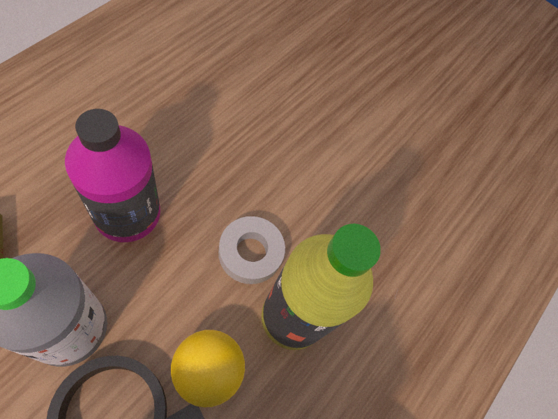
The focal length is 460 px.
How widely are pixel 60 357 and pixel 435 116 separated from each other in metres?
0.51

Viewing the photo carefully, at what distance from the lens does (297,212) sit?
511mm

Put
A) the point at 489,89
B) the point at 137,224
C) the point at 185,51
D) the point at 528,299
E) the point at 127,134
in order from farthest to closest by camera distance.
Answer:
the point at 489,89 → the point at 185,51 → the point at 528,299 → the point at 137,224 → the point at 127,134

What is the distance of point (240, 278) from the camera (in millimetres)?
456

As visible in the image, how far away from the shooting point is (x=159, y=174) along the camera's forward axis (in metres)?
0.50

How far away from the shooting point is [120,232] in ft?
1.45

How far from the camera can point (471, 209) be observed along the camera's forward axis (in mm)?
549

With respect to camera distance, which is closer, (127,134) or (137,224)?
(127,134)

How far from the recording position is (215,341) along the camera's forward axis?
1.264 ft

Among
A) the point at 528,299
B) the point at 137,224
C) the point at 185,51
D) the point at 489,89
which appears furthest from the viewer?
the point at 489,89

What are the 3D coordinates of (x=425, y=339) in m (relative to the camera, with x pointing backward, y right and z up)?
(-0.474, 0.151, -0.133)

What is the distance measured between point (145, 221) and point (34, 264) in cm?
13.5

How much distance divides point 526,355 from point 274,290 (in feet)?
4.68

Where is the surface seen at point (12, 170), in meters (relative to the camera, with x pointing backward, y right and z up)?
(-0.479, -0.278, 0.040)

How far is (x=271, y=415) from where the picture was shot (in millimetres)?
421

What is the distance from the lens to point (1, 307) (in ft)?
0.93

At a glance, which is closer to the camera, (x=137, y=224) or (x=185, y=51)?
(x=137, y=224)

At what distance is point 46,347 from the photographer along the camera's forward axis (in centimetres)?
32.6

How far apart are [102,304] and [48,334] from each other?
0.403 feet

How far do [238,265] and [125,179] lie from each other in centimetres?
14.4

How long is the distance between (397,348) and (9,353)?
0.36 m

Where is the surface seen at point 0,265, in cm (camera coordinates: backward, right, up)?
(-28.8, -17.5, -3.5)

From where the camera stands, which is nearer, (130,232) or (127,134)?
(127,134)
